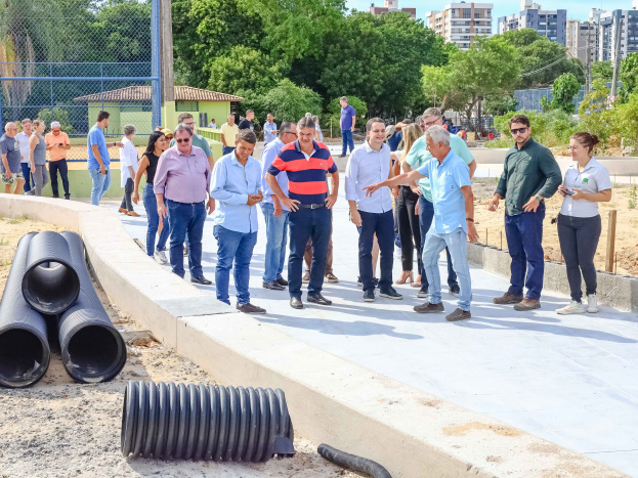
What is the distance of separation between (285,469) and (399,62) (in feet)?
209

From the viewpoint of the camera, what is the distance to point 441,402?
4.10 metres

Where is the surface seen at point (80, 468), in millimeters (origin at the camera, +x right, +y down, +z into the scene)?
(-1139, 1095, 3970)

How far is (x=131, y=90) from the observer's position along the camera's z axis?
28309 millimetres

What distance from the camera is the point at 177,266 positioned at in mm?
8960

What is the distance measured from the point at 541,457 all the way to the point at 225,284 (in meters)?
4.66

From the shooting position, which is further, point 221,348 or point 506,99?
point 506,99

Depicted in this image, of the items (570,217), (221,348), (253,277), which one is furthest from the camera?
(253,277)

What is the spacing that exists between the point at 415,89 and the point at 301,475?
63.9 metres

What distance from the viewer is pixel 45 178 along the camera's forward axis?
1616 cm

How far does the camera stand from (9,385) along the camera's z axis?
16.8 ft

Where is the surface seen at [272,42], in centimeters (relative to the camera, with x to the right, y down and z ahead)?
(-313, -1336, 5645)

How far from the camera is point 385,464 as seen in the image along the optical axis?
389cm

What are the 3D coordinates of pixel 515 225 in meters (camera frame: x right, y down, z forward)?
(1.94, -0.13, 8.17)

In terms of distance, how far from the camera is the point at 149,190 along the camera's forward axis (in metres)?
10.1

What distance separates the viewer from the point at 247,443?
413 centimetres

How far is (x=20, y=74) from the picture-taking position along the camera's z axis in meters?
25.2

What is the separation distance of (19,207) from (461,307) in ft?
27.6

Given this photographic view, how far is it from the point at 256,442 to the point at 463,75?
6370cm

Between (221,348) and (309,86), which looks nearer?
(221,348)

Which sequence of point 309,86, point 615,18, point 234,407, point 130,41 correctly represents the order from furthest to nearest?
1. point 309,86
2. point 615,18
3. point 130,41
4. point 234,407

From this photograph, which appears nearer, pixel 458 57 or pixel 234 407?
pixel 234 407

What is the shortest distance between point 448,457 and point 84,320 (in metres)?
2.84
